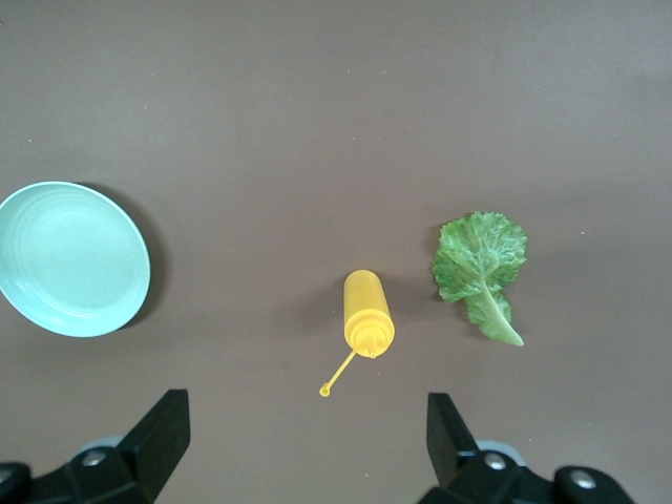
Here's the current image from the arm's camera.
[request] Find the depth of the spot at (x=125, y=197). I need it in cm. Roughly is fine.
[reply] 50cm
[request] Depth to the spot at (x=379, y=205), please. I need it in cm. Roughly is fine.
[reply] 49cm
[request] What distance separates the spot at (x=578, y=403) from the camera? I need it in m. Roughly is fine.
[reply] 0.56m
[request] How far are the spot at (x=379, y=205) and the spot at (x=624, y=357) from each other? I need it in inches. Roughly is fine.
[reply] 15in
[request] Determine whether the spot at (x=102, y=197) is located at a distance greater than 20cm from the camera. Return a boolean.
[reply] true
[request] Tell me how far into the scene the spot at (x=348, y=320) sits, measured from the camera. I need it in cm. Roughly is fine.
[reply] 39cm
